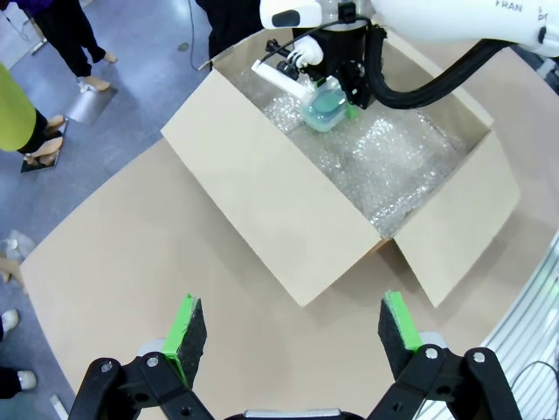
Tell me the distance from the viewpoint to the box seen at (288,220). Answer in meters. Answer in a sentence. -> It's 0.38 m away.
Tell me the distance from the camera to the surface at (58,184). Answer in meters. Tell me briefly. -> Close to 1.53 m.
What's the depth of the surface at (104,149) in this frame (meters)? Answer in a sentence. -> It's roughly 1.58 m from the lens.
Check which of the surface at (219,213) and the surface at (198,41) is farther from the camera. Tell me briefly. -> Probably the surface at (198,41).
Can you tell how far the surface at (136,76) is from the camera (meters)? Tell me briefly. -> About 1.74 m.
